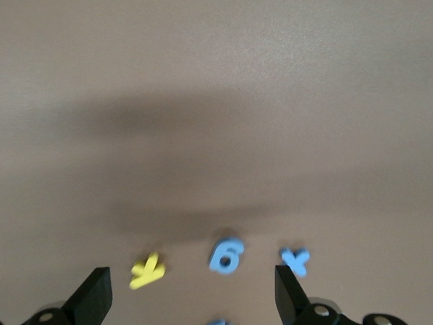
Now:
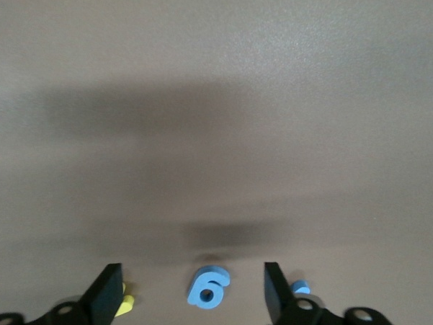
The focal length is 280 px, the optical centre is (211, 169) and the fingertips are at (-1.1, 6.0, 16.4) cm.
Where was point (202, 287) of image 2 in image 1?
[220, 255]
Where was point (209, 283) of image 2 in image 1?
[226, 252]
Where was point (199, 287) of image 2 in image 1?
[218, 255]
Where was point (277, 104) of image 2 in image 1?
[278, 104]
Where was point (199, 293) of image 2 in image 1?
[218, 261]
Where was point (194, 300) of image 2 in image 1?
[214, 266]
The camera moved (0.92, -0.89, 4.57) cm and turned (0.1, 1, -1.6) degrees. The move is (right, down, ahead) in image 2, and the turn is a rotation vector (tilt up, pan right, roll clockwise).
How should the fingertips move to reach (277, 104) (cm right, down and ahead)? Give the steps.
Same point in image 1: (278, 104)
Lens distortion: small
With the camera's turn undone = (278, 104) rotated by (-0.1, -1, 1.6) degrees = (275, 107)
Parallax in y = 107 - 104 = 3 px, too small to triangulate
Estimated depth: about 16.6 cm
Right of the camera = (x - centre x) * depth / focal length = (277 - 211) * 16.6 / 280 = 3.9 cm
Down from the camera = (y - centre y) * depth / focal length = (104 - 169) * 16.6 / 280 = -3.9 cm
Offset = (right, down, depth) - fingertips = (3.9, -3.9, 16.6) - (-1.1, 6.0, 16.4) = (5.0, -9.9, 0.2) cm
Would the fingertips close on that exact spot? no
